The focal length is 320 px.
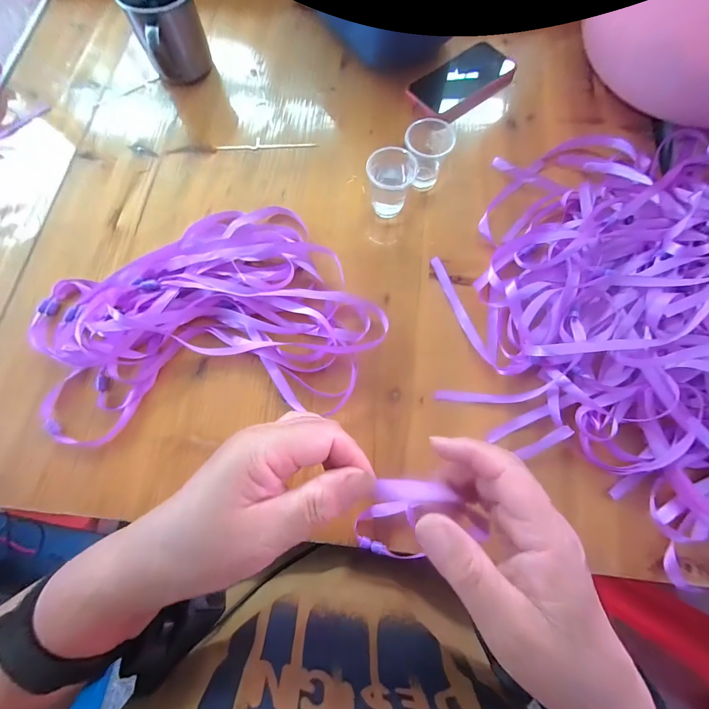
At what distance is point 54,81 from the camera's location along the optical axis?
1.406 feet

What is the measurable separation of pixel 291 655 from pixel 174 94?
613 millimetres

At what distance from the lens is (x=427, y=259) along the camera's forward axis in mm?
347

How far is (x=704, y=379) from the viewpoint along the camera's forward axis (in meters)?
0.278

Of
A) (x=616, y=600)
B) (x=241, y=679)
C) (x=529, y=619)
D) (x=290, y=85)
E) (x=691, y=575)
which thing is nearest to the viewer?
(x=529, y=619)

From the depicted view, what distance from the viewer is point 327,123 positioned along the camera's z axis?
0.399 metres

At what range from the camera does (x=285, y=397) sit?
30.1 cm

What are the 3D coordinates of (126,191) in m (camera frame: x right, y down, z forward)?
(-0.268, -0.192, 0.377)

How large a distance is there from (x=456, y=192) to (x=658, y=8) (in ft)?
1.150

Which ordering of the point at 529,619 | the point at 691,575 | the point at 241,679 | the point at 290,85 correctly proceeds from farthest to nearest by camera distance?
the point at 290,85 > the point at 691,575 > the point at 241,679 > the point at 529,619

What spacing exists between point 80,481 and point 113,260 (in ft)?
0.745

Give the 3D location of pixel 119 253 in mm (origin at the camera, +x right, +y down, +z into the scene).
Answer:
(-260, -112, 354)

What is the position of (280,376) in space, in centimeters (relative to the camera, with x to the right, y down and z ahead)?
(-7.1, 2.1, 30.6)

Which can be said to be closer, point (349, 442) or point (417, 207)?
point (349, 442)

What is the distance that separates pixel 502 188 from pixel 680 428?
293mm

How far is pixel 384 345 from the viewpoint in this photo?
1.044 feet

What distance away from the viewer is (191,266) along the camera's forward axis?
0.327 metres

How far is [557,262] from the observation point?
0.310 m

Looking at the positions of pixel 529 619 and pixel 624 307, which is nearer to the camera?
pixel 529 619

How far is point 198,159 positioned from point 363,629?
509mm

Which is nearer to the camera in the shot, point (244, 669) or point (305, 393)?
point (244, 669)

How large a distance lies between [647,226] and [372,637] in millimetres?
446

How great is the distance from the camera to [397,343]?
1.051ft
